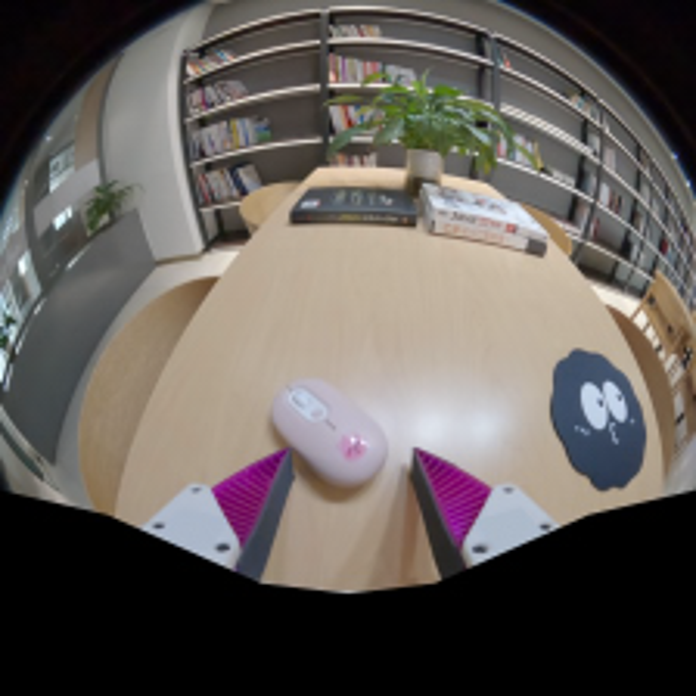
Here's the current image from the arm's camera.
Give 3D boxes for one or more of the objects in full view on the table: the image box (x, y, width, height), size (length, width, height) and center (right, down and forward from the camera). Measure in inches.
- pink computer mouse: [273, 379, 115, 109]; [3.8, 2.1, 1.4]; [-0.6, 2.5, 7.8] in

